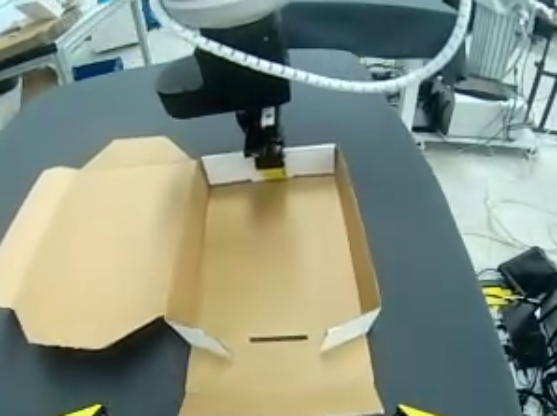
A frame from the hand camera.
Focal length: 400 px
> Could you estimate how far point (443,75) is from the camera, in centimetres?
approx. 121.5 cm
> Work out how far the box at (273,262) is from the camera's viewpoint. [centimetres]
approx. 35.1 cm
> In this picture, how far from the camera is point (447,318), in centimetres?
approx. 30.3 cm
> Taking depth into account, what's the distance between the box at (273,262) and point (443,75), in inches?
approx. 45.5 in
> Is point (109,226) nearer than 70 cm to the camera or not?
yes
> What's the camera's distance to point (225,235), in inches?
approx. 14.8 in
